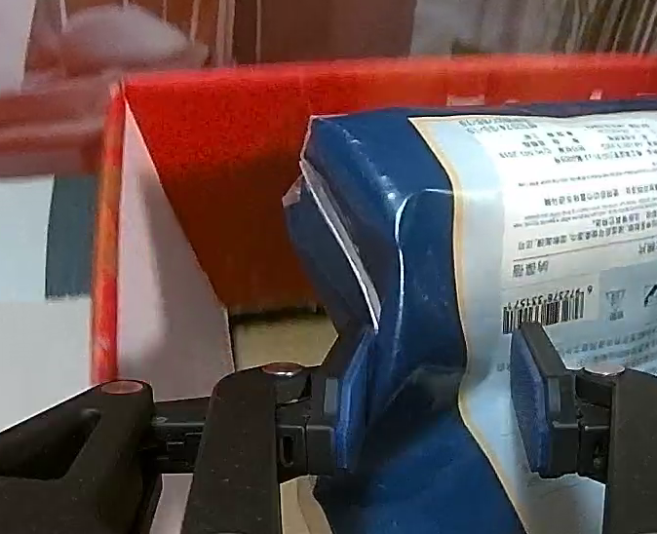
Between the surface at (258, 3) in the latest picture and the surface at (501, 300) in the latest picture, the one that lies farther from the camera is the surface at (258, 3) in the latest picture.
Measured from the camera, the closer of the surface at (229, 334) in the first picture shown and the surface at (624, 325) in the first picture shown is the surface at (624, 325) in the first picture shown.
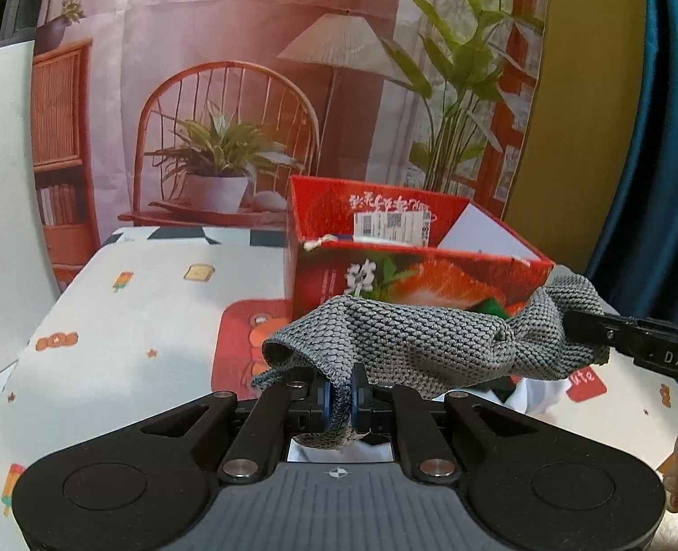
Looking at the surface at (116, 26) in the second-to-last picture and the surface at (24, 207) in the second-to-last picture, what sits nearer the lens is the surface at (24, 207) in the second-to-last picture.
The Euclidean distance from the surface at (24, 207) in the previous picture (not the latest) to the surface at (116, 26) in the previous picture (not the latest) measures 0.14 meters.
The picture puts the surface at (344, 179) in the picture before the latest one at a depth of 0.15 meters.
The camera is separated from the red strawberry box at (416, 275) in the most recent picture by 0.33 meters.
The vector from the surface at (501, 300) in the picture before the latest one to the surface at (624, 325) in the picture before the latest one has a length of 0.03 meters.
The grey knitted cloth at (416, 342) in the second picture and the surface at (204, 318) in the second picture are 0.31 meters apart.
